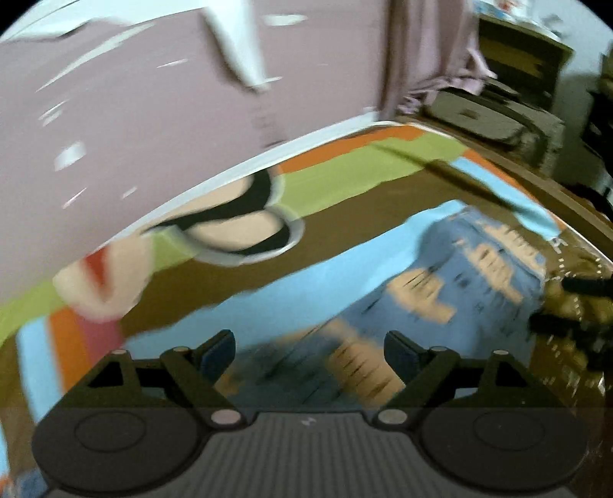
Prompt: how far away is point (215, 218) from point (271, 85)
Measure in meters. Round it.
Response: Just about 0.23 m.

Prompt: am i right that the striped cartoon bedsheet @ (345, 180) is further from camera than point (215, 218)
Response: Yes.

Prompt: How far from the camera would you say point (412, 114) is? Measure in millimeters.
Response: Depth: 555 mm.

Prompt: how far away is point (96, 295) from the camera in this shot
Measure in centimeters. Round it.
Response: Around 22 cm.

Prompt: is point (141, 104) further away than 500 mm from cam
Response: No.

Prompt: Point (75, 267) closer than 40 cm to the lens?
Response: Yes.

